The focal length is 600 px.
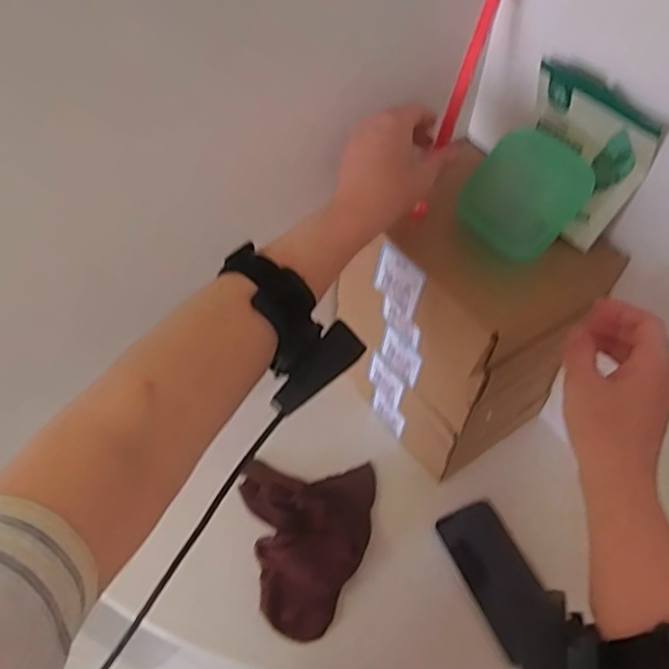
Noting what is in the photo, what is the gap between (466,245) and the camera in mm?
488

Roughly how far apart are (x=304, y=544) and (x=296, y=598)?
0.158 ft

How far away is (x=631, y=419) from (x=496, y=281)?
0.496 feet

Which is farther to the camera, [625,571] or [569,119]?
[569,119]

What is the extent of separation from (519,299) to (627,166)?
0.455ft

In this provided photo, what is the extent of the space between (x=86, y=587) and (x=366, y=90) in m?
0.452

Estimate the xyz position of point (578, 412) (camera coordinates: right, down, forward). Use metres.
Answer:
(0.148, 0.048, 0.363)

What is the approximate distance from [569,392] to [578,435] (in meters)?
0.028

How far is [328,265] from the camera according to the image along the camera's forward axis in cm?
39.0

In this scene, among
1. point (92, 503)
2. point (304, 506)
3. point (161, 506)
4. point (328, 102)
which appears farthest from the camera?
point (304, 506)

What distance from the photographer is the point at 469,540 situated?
835mm

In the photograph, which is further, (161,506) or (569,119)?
(569,119)

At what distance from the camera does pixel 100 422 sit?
0.299m

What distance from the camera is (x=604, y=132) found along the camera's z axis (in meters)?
0.475

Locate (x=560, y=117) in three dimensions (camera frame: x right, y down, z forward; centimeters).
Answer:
(18.7, -17.9, 49.5)

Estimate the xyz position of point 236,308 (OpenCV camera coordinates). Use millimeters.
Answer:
(-56, -15, 342)

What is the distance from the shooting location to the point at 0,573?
0.233 m

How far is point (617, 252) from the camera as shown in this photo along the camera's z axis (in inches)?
19.92

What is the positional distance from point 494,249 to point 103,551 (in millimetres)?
349

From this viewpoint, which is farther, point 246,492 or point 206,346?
point 246,492

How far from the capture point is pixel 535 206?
465mm

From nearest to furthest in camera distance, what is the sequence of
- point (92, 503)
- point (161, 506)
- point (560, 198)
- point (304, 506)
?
point (92, 503), point (161, 506), point (560, 198), point (304, 506)

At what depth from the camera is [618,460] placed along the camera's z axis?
13.59 inches
